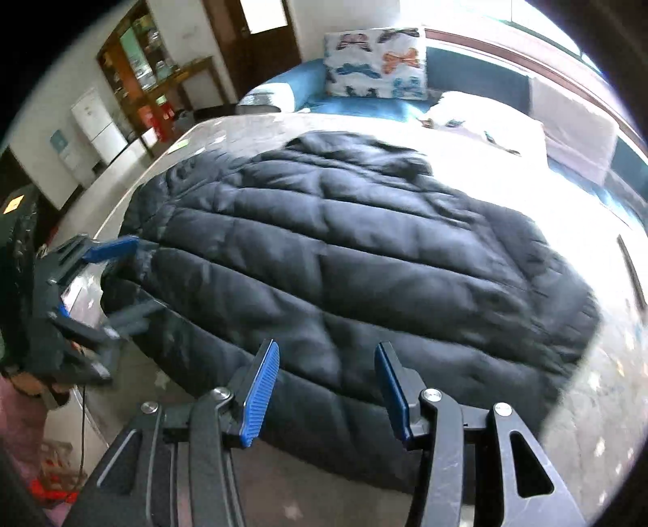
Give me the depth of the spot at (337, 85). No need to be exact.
47 in from the camera.
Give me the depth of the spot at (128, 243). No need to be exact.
7 in from the camera.
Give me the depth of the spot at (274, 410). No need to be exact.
5 in from the camera.
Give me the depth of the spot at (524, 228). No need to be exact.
6 in from the camera.
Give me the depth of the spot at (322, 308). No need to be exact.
6 in from the camera.
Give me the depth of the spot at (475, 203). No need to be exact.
7 in from the camera.
